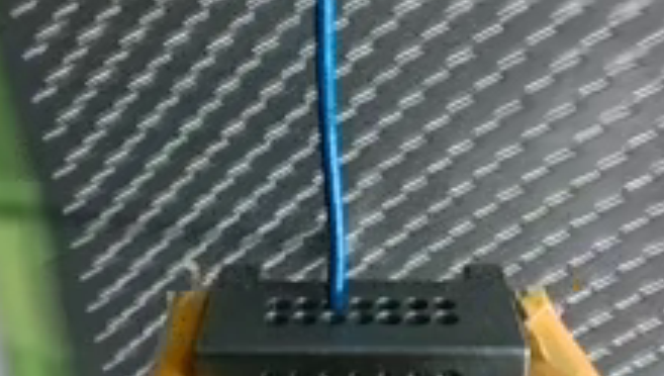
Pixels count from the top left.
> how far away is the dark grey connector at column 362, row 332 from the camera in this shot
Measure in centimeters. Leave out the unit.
11.6
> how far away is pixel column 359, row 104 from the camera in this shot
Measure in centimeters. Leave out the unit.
37.9
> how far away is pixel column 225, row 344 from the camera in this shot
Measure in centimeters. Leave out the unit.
11.4
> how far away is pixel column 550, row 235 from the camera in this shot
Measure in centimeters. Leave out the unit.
38.6
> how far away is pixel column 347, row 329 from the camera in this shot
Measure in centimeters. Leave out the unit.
11.7
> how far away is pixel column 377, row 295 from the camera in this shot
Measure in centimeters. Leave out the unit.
12.4
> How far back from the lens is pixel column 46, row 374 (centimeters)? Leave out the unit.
51.3
